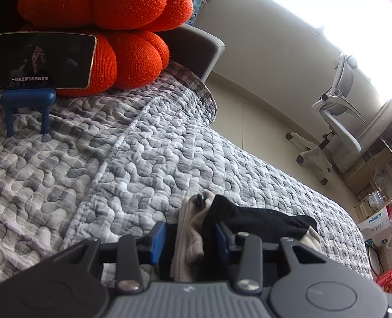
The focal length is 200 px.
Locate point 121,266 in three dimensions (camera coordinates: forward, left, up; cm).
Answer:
(6.6, 2.8, -4.1)

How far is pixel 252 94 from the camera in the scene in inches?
79.41

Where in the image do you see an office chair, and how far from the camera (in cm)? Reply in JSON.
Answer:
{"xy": [339, 109], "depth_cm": 148.0}

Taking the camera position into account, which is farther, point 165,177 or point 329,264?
point 165,177

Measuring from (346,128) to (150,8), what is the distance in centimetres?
236.1

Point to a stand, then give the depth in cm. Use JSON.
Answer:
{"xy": [27, 100], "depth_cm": 17.1}

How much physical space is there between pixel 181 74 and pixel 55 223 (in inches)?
19.02

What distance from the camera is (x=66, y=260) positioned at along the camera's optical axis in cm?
6.6

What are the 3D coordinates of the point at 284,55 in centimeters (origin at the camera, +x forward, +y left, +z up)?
(171.4, -88.5, 105.2)

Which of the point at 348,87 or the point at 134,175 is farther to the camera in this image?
the point at 348,87

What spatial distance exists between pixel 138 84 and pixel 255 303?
367 mm

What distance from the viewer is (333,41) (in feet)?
4.835

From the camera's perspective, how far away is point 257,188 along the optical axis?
30.4 centimetres

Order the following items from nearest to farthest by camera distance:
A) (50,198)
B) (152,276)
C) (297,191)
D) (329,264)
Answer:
(329,264), (152,276), (50,198), (297,191)

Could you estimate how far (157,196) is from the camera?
0.681ft

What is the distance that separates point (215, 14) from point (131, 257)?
83.78 inches

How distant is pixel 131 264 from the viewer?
0.223 ft

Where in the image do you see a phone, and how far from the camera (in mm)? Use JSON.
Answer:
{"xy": [36, 61], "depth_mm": 170}

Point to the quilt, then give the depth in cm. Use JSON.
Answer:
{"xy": [150, 150], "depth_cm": 25.0}

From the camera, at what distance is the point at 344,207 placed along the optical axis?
1466 millimetres

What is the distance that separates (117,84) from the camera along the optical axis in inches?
12.59
